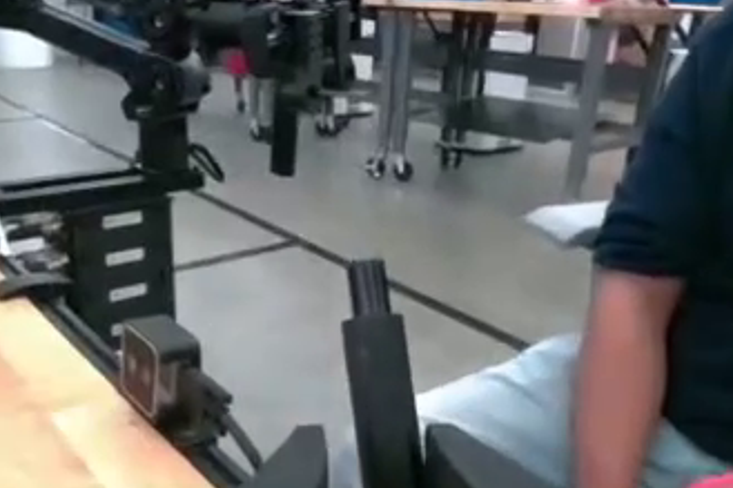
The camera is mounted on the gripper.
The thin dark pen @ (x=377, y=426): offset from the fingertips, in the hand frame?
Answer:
0.1cm right, 0.4cm up, 0.1cm back
